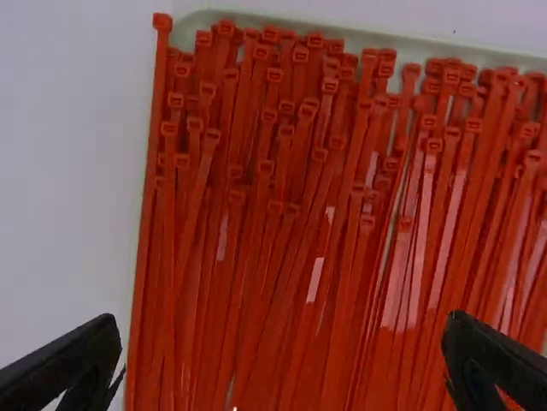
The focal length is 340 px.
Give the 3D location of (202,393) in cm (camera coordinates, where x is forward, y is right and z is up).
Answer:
(21.7, -5.2, -12.1)

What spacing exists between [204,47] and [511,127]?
18.3cm

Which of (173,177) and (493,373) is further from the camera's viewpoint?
(173,177)

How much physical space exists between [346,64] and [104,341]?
0.177 m

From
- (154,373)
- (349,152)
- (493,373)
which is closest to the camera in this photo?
(493,373)

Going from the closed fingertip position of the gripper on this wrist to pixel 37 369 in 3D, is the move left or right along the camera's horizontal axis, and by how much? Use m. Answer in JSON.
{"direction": "left", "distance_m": 0.048}

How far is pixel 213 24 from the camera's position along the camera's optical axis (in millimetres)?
191

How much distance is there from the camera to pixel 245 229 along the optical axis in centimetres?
20.2

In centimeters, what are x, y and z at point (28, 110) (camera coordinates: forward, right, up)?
(20.4, -15.6, 6.1)

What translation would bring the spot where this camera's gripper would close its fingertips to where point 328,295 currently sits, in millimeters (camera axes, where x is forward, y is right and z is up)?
(111, 29, -19)

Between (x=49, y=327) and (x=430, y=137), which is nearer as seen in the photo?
(x=430, y=137)

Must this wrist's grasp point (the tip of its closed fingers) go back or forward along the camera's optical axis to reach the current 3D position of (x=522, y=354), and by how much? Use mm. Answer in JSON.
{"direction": "back", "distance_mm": 27}

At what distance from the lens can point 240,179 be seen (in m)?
0.201

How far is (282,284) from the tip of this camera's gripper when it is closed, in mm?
112

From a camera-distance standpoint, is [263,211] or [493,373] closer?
[493,373]

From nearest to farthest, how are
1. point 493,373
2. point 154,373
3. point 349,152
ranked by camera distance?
point 493,373 < point 349,152 < point 154,373

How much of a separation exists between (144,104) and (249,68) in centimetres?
6.8

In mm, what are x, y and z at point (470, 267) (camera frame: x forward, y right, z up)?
(202, 116, -36)

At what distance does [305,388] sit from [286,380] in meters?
0.013

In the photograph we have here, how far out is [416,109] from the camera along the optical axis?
0.192 m

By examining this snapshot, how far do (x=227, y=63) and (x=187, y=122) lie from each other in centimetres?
4.2

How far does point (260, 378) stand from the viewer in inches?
8.49

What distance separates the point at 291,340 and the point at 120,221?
0.431ft

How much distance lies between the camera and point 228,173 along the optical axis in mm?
196

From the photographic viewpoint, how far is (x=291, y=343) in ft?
0.692

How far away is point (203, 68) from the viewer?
19.2 centimetres

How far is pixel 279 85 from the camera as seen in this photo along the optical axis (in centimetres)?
19.0
